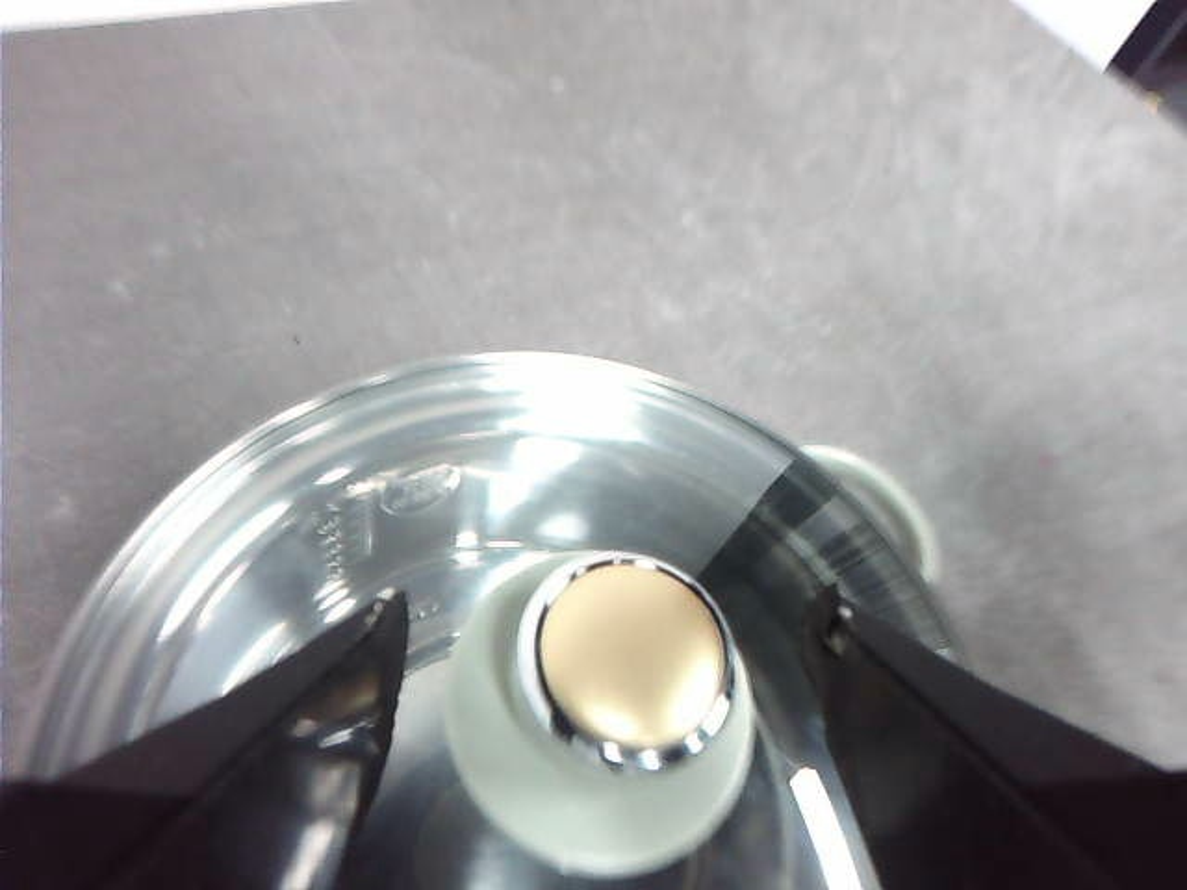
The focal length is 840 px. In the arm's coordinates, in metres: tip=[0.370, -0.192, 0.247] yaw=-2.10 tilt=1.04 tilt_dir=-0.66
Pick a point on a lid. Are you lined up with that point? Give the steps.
Lid: at (640, 648)
Spot straight below the gripper: (568, 704)
Offset right in the image ≈ 0.014 m
Offset up in the image ≈ 0.013 m
Image right, in the arm's axes = (cos(yaw), sin(yaw)) = (cos(-2.10), sin(-2.10)) = (-0.505, -0.863)
Image up, in the arm's axes = (-sin(yaw), cos(yaw)) = (0.863, -0.505)
Move = offset right × image right + offset up × image up = 0.014 × (-0.505, -0.863) + 0.013 × (0.863, -0.505) = (0.004, -0.019) m
Goal = tip + move = (0.370, -0.192) + (0.004, -0.019) = (0.374, -0.211) m
Length of the move = √(0.004² + (-0.019)²) = 0.019 m
Lined up (within 0.02 m)? 0.019 < 0.02, so yes
